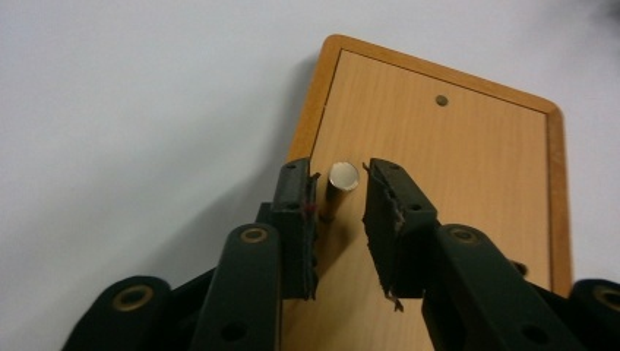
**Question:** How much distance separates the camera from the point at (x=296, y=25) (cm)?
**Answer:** around 17.4 cm

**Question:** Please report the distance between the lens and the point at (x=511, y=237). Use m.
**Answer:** around 0.125 m

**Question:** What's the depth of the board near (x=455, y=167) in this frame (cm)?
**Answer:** around 13.3 cm

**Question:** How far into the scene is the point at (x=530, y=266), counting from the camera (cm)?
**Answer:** around 12.1 cm

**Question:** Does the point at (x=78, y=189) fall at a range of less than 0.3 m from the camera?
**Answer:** yes

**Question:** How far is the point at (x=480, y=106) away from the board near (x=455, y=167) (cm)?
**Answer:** around 3.6 cm

